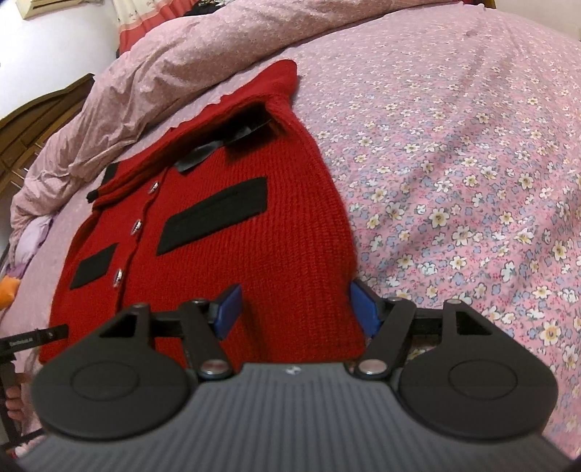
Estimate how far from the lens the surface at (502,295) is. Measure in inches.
about 3.9 inches
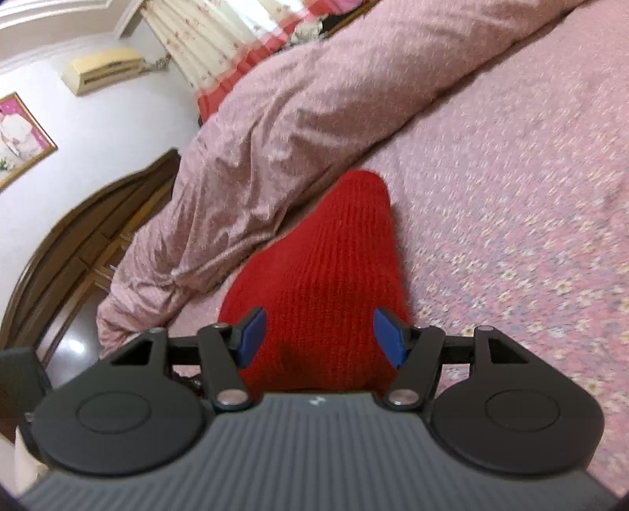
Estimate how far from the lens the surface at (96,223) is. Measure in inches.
about 48.7 inches
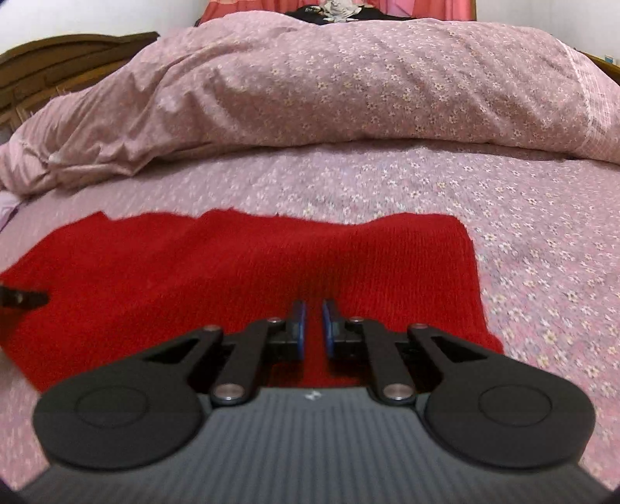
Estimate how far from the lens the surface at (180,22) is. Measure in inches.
about 66.4 inches
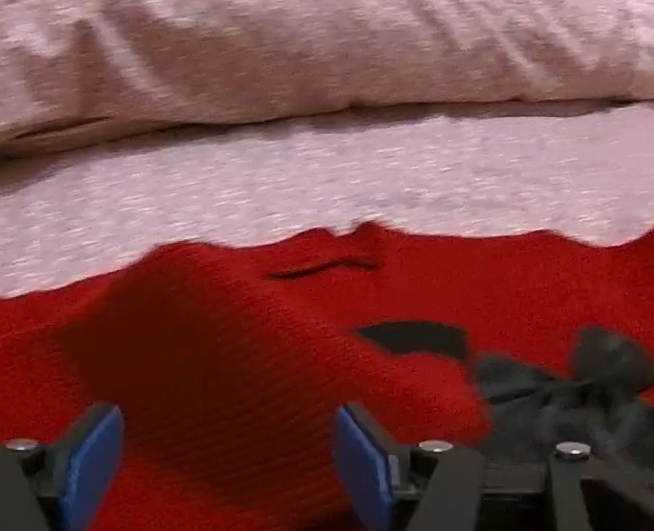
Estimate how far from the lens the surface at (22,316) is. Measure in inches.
about 12.4 inches
